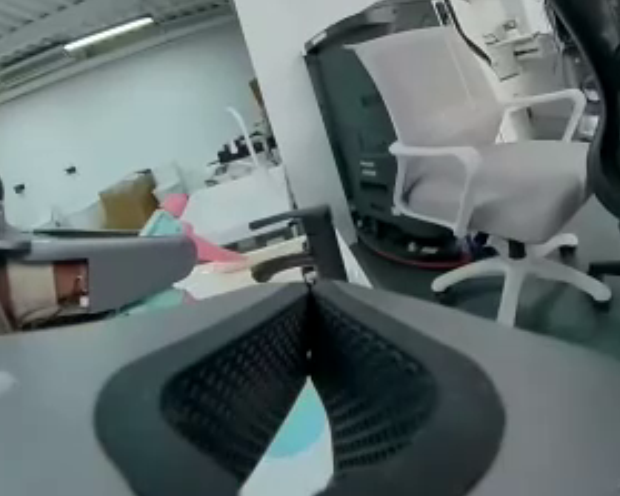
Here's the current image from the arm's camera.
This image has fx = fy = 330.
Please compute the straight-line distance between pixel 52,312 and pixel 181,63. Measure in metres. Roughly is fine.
They're about 4.9 meters apart.
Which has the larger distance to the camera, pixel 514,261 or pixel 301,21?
It would be pixel 301,21.
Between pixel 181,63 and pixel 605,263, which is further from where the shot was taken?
Pixel 181,63 is the more distant one.
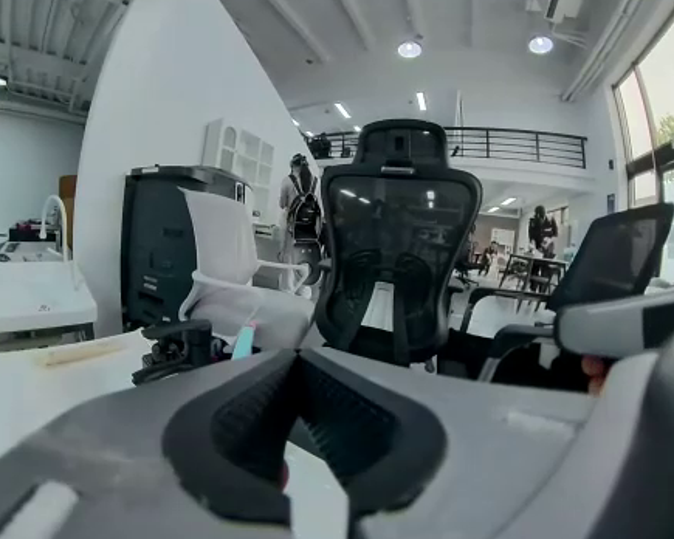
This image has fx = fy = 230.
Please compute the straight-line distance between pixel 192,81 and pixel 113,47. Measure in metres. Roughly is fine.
They're about 1.2 meters apart.
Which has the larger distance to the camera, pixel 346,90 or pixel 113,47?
It would be pixel 346,90.
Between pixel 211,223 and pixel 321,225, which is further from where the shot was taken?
Pixel 321,225 is the more distant one.
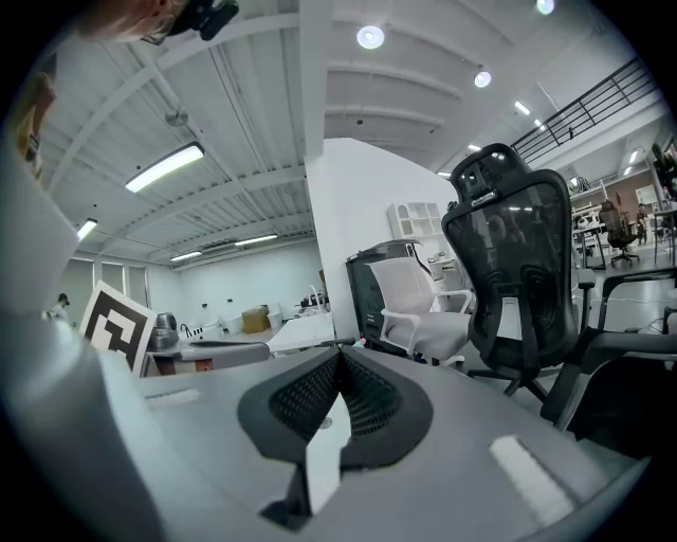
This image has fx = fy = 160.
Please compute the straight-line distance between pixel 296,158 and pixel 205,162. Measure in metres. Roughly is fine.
They're about 1.2 meters apart.
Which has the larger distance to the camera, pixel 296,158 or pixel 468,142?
It would be pixel 468,142.
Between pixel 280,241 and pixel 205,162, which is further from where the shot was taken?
Pixel 280,241 is the more distant one.
